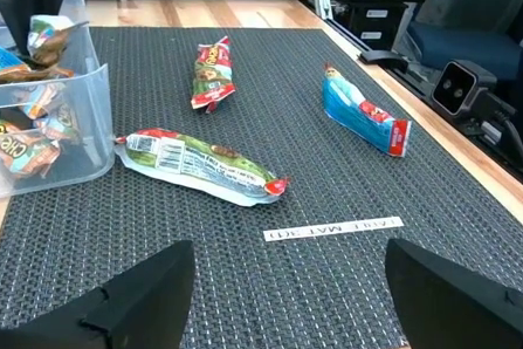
Relative to the wrapper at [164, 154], which way, left or right in the camera view, is the gripper's sideways misalignment?
Answer:
right
Which side edge, left or right, would the wrapper leave the frame through if it took the shortest horizontal path out?
Answer:
left
To tow the thin white strip toward the nearer side edge of the picture, do you pull it left?
Answer:
no
If a banner gradually covered the image from the bottom up, which of the thin white strip or the wrapper would be hidden first?
Answer:
the thin white strip
The thin white strip never gets reached by a sideways scan starting at the image centre if the scan goes which way, left or right?
Answer:
left
